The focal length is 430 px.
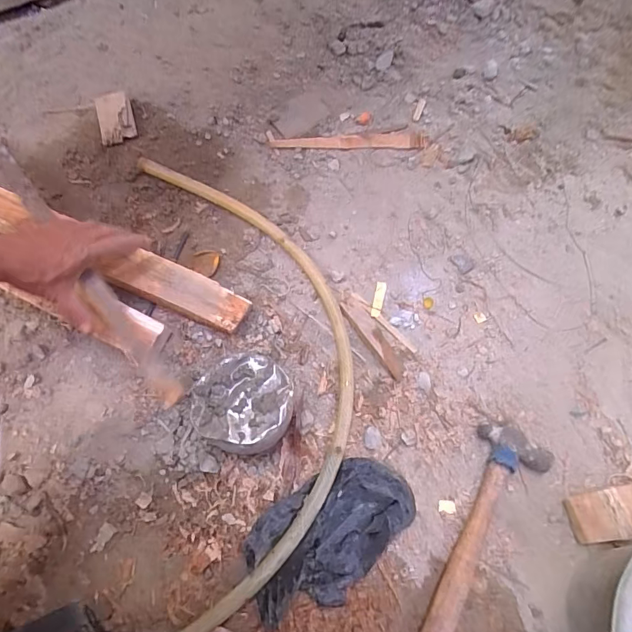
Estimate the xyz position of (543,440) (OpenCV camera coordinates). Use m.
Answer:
(0.312, 0.172, 0.595)

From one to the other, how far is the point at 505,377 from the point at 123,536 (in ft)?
1.825

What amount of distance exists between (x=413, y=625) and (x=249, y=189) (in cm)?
65.6

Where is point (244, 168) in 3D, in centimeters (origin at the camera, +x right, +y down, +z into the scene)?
(-12.2, -24.9, 72.1)

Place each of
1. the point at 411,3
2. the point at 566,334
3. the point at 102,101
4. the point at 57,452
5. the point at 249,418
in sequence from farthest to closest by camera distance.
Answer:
the point at 411,3, the point at 102,101, the point at 566,334, the point at 57,452, the point at 249,418

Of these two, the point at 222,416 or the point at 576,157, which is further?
the point at 576,157

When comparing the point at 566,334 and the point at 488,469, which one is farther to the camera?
the point at 566,334

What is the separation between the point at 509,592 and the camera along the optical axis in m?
0.525

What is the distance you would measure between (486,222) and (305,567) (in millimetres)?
583

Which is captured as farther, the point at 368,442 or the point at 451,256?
the point at 451,256

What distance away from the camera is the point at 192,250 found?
65.9 centimetres

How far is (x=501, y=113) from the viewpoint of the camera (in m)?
0.790

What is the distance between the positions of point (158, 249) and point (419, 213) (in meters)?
0.424

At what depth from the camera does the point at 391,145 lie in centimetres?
75.1

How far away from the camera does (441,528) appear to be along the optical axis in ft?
1.786

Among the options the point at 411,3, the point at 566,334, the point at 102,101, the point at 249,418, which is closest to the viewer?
the point at 249,418

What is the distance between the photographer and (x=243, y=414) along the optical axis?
1.606 feet

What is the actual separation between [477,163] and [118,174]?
1.987 feet

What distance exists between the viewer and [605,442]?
60.1cm

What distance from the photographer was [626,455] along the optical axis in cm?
59.5

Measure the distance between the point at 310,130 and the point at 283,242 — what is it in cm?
23.6

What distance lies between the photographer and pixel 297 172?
2.378ft

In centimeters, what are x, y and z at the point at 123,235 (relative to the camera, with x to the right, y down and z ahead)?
(-25.5, -10.6, 55.5)
